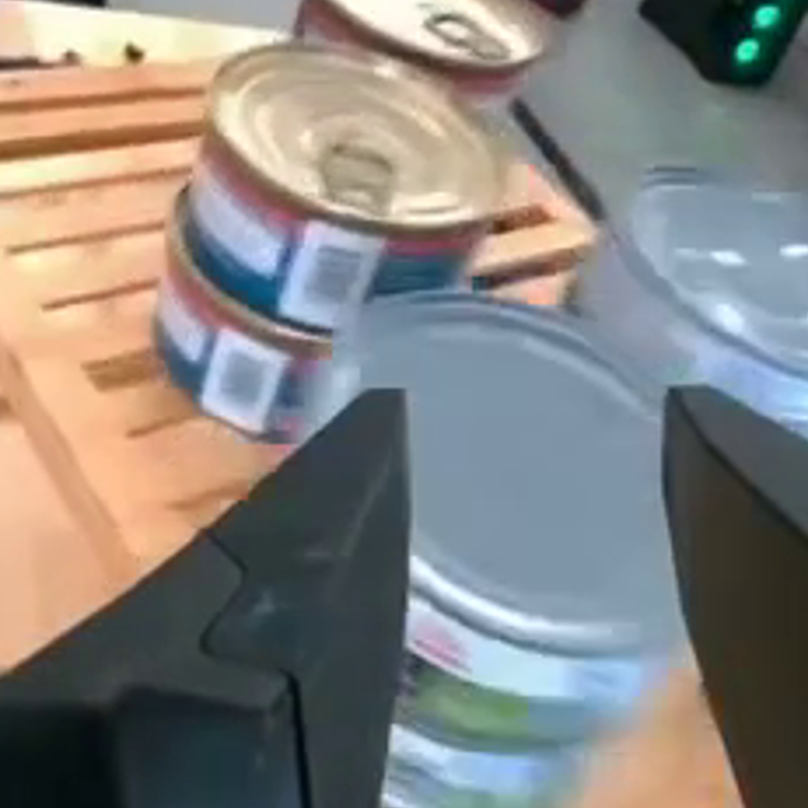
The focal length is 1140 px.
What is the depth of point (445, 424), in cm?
23.6
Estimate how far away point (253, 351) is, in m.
0.30
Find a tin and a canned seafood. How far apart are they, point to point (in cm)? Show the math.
Tin: at (351, 176), depth ~ 29.5 cm
Canned seafood: at (739, 295), depth ~ 28.4 cm
Offset in the image plane ~ 10.2 cm
Depth offset = 29.5 - 28.4 = 1.1 cm
Straight-line distance = sqrt(offset in the image plane**2 + depth offset**2) = sqrt(10.2**2 + 1.1**2) = 10.3 cm
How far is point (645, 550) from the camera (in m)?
0.23
